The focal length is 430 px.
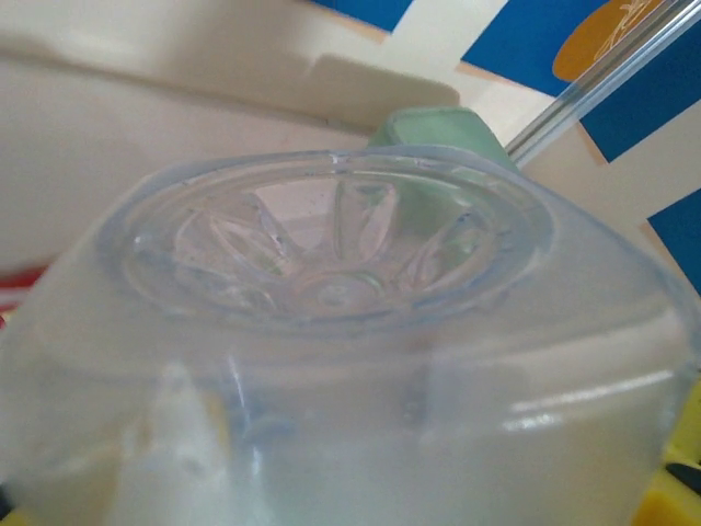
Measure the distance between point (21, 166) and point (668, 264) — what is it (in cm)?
80.8

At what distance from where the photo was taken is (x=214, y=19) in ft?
1.439

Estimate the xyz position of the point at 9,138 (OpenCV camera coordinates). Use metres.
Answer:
(-0.280, -0.101, 0.349)

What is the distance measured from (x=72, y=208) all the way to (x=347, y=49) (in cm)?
35.7

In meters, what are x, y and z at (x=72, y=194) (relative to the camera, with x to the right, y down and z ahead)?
(-0.230, -0.056, 0.352)

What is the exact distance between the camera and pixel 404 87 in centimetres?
60.9

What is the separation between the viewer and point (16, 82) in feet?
1.239

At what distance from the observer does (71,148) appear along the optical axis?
1.220ft

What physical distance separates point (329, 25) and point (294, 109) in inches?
4.79

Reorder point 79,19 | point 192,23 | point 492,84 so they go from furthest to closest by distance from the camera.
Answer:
1. point 492,84
2. point 192,23
3. point 79,19

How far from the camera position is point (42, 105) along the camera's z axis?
0.379 metres

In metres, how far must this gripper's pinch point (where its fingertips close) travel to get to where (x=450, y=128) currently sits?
0.521

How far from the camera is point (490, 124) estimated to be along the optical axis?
751mm

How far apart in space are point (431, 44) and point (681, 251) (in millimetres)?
475

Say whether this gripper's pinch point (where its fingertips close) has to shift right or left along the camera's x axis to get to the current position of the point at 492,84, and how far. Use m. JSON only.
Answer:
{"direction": "right", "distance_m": 0.216}

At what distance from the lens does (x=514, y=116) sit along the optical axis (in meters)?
0.754

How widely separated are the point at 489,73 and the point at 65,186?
570 millimetres

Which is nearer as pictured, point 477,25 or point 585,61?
point 477,25

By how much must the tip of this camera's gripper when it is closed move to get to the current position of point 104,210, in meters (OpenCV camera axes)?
(-0.199, -0.076, 0.249)

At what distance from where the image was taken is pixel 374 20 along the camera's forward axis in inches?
19.64

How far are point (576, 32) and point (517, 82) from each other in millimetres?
100

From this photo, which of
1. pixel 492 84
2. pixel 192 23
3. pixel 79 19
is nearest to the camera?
pixel 79 19

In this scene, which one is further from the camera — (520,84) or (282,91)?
(520,84)

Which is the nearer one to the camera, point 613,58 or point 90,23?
point 90,23

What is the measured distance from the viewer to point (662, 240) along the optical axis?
0.650 meters

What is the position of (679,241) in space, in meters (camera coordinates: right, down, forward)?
(0.488, -0.031, 0.633)
